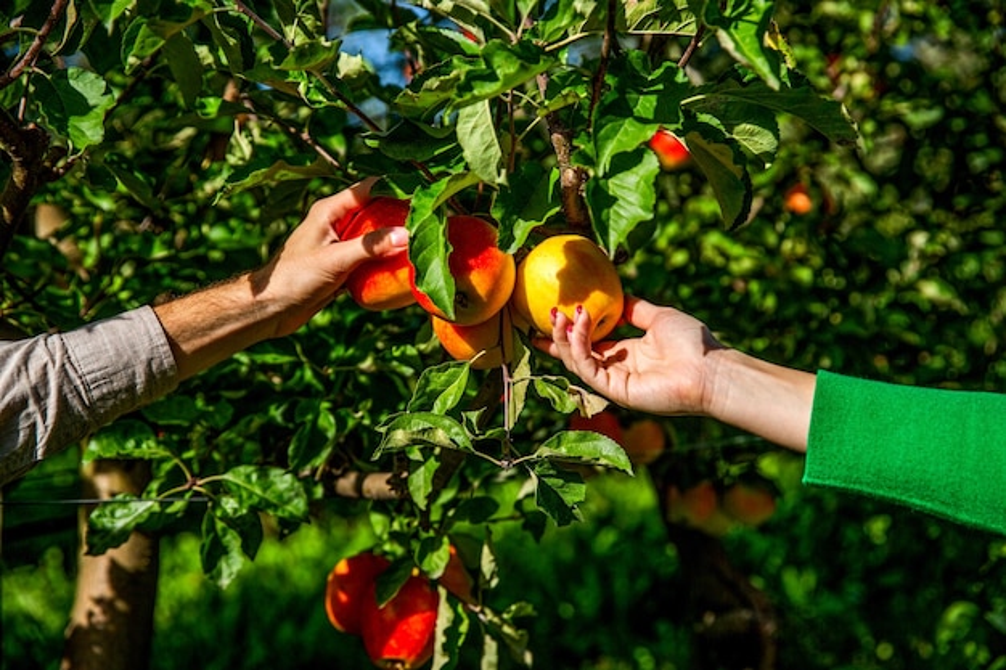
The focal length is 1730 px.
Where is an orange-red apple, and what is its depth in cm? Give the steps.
Location: (378, 272)
Edges: (375, 198), (383, 309)
Apparent size = √((383 - 375)² + (309 - 198)²) = 111 px
Actual size ≈ 8.4 cm
Depth = focal length × actual size / apparent size = 1730 × 8.4 / 111 = 130.9 cm
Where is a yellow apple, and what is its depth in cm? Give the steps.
Location: (568, 285)
Edges: (518, 277), (622, 293)
Apparent size = √((622 - 518)² + (293 - 277)²) = 105 px
Actual size ≈ 7.6 cm
Depth = focal length × actual size / apparent size = 1730 × 7.6 / 105 = 125.2 cm
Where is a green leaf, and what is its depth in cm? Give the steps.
Location: (778, 103)
Edges: (698, 90), (854, 122)
Apparent size = √((854 - 698)² + (122 - 90)²) = 159 px
Actual size ≈ 10.9 cm
Depth = focal length × actual size / apparent size = 1730 × 10.9 / 159 = 118.6 cm
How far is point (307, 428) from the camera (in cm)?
152.8
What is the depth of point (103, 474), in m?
1.788
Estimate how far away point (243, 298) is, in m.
1.373
